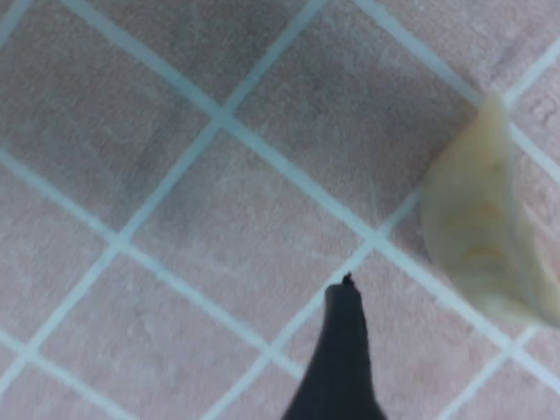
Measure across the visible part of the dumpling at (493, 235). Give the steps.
True size ≈ 2.6 cm
Edges: (432, 262), (529, 220)
Apparent size = sqrt((529 - 432)^2 + (262 - 220)^2) = 106 px
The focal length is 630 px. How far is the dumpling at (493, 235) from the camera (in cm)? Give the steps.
Distance = focal length * true size / apparent size = 630 * 2.6 / 106 = 15.5 cm
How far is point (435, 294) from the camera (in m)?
0.16
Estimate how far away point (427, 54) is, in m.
0.15
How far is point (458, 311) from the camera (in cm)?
16.6
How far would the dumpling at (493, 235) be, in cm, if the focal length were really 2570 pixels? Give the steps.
Distance = focal length * true size / apparent size = 2570 * 2.6 / 106 = 63.0 cm
